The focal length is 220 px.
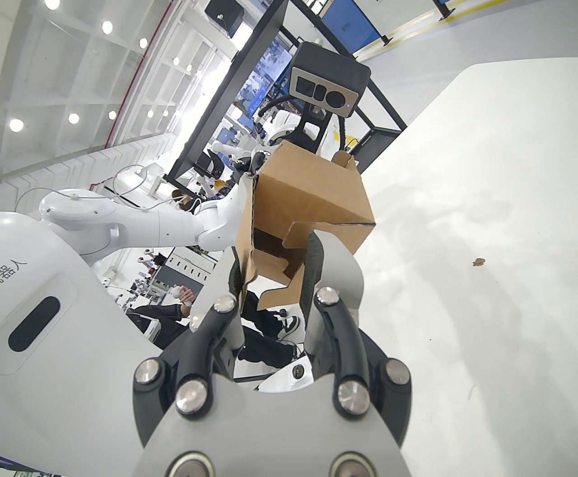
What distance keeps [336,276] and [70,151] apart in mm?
5708

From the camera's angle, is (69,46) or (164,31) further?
(164,31)

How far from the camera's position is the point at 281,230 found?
0.17 m

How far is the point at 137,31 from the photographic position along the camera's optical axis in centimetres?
350.4

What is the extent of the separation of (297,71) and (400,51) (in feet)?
12.03

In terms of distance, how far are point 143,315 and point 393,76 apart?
328.4cm

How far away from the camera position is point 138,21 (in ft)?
11.18

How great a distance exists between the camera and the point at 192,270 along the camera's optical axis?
232.4cm

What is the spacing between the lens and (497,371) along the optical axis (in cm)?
20.3

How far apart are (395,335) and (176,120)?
6.48 metres

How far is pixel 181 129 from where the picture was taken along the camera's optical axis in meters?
5.40

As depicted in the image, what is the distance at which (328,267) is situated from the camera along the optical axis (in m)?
0.09

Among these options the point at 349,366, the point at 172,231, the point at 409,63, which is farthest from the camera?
the point at 409,63

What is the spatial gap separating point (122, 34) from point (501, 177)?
215.52 inches

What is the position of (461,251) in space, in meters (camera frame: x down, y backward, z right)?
(0.013, -0.292, 0.255)

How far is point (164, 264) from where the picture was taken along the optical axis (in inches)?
86.22

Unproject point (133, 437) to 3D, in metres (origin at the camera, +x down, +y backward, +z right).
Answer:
(0.267, -0.292, -0.197)

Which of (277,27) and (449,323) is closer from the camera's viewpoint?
(449,323)

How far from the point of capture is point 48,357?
0.761 feet

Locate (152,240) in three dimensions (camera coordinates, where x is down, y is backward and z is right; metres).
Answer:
(-0.001, -0.481, -0.276)

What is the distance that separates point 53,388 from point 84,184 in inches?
201.95

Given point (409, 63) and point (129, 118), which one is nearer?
point (409, 63)

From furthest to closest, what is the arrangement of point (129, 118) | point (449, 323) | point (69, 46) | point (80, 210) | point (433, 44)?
point (129, 118), point (69, 46), point (433, 44), point (80, 210), point (449, 323)
